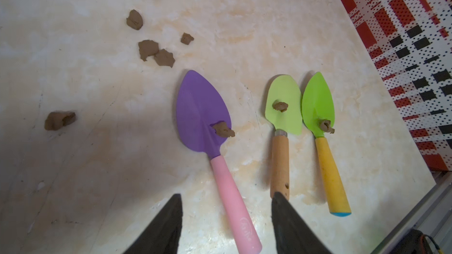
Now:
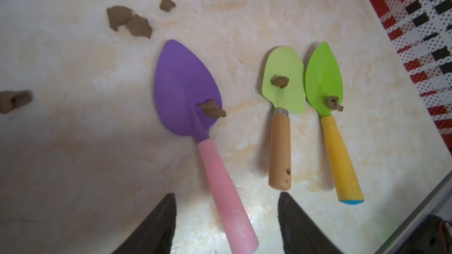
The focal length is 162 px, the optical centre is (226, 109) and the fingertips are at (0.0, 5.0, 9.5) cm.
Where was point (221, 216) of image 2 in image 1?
[230, 223]
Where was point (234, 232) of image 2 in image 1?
[242, 237]
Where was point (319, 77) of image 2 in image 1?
[314, 102]
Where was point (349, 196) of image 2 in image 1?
[338, 209]
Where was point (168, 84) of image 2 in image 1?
[187, 107]
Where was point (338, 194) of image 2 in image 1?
[329, 207]
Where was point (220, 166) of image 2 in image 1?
[229, 178]
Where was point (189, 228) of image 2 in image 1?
[202, 233]
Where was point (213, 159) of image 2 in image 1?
[223, 173]
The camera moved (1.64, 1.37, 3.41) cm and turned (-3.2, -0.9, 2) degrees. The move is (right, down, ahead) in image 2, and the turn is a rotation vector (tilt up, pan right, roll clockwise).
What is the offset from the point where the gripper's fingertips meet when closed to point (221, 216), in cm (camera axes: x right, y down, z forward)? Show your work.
Match in image 1: (230, 223)
Lens distortion: small
Corrected for the turn = (230, 223) rotated by (3.2, 0.9, -2) degrees = (236, 210)
Shift in x = 236 - 221 = 15 px
Pixels from centre = 236 - 226 = 10 px
Depth = (focal length × move right - pixels from centre × move ahead) / shift = (162 × 1.64 - 10 × 3.41) / 15 = (265.68 - 34.1) / 15 = 231.58 / 15 = 15.4 cm
Right of the camera ≈ -0.5 cm
Down from the camera ≈ 9.5 cm
From the fingertips = (right, down, depth) - fingertips = (-0.5, 9.5, 15.4) - (0.0, 5.0, 9.5) = (-0.5, 4.5, 5.9) cm
Between the fingers? no
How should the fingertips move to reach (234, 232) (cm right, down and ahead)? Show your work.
Match in image 1: (242, 237)
Lens distortion: small
Corrected for the turn = (242, 237) rotated by (3.2, 0.9, -2) degrees = (248, 222)
Shift in x = 248 - 234 = 14 px
Pixels from centre = 248 - 226 = 22 px
Depth = (focal length × move right - pixels from centre × move ahead) / shift = (162 × 1.64 - 22 × 3.41) / 14 = (265.68 - 75.02) / 14 = 190.66 / 14 = 13.6 cm
Right of the camera ≈ 0.7 cm
Down from the camera ≈ 9.7 cm
From the fingertips = (right, down, depth) - fingertips = (0.7, 9.7, 13.6) - (0.0, 5.0, 9.5) = (0.7, 4.7, 4.1) cm
Between the fingers? no
